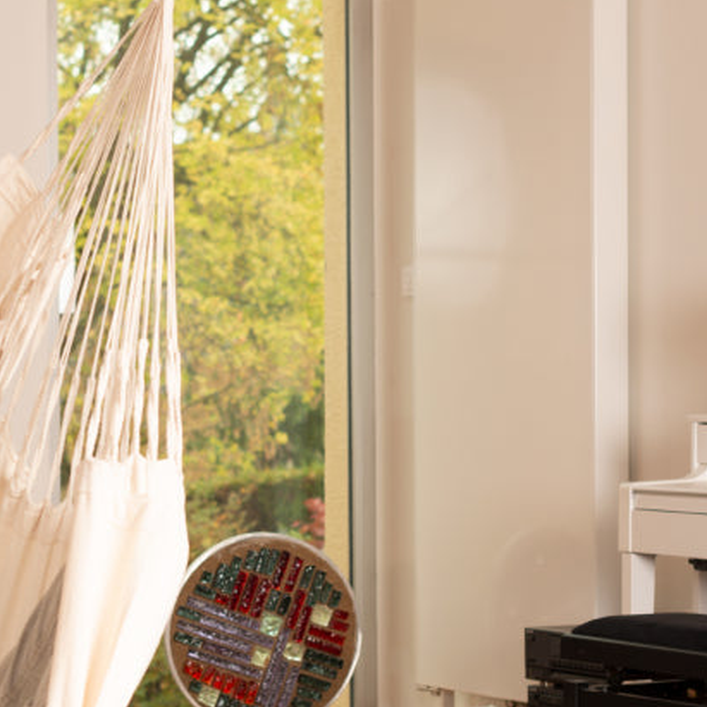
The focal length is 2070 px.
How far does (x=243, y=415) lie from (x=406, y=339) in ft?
1.55

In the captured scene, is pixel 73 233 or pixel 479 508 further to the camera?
pixel 479 508

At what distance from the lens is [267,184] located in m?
5.46

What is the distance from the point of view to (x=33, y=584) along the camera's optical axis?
106 inches

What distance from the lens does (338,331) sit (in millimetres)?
5580

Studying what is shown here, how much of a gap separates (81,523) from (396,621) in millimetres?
3204

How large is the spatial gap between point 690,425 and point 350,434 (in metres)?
1.33

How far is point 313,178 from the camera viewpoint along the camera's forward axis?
5541mm

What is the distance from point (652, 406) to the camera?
4.70 meters

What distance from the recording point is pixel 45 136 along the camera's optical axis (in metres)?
3.15

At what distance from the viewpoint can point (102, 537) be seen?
237cm

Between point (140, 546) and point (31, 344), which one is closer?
point (140, 546)

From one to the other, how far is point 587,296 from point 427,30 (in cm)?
91

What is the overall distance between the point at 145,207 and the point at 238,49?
2.94 metres

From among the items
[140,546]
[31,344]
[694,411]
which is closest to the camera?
[140,546]

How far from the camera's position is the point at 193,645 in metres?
4.79

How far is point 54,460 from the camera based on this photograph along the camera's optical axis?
2.94m

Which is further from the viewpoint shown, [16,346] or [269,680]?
[269,680]

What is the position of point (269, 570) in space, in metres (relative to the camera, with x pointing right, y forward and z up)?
(-0.20, 4.84, -0.50)

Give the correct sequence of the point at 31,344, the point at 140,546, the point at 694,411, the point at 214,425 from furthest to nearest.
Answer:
the point at 214,425, the point at 694,411, the point at 31,344, the point at 140,546

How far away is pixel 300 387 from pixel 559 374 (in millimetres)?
968

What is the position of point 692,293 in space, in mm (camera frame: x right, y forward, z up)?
(729, 4577, 131)

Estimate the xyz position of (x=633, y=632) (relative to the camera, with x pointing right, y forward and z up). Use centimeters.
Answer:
(48, 364, -48)
